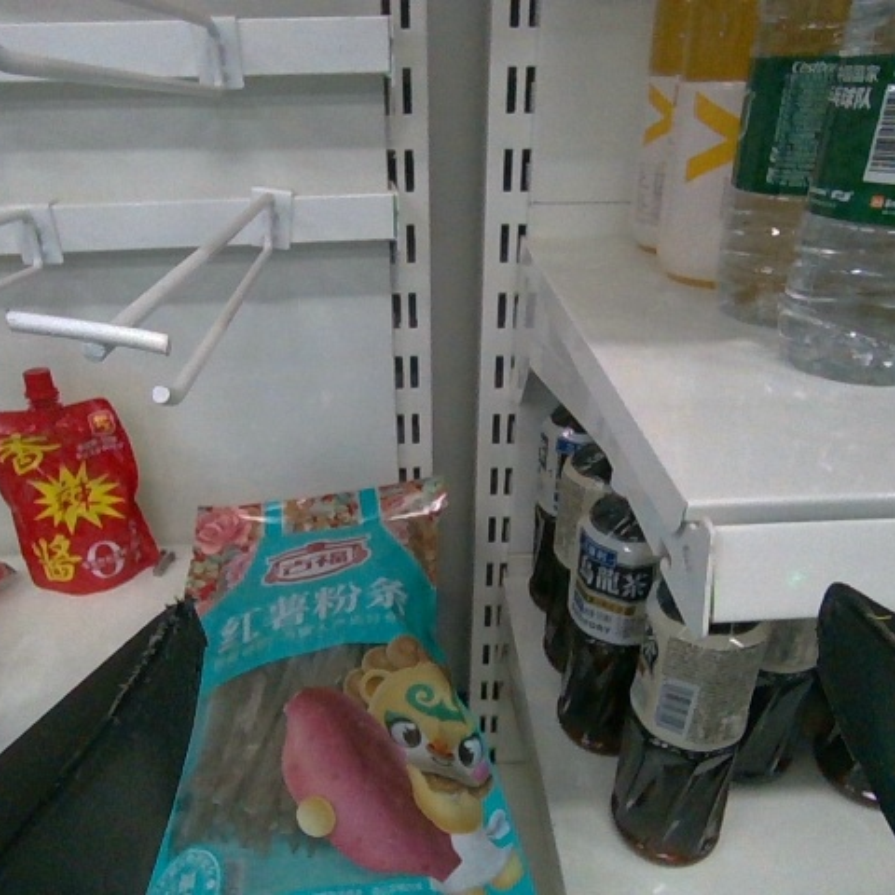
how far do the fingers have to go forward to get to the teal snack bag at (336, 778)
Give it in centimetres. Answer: 16.2 centimetres forward.
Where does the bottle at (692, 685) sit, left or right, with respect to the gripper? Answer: Going by the photo, right.
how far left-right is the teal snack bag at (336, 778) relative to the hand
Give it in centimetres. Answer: 5.8 centimetres to the left, approximately.
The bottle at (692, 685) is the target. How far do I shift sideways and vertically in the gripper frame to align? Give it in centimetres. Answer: It's 11.4 centimetres to the right and 20.3 centimetres down.
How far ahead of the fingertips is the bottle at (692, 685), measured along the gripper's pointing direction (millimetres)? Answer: Roughly 180 millimetres ahead of the tips.
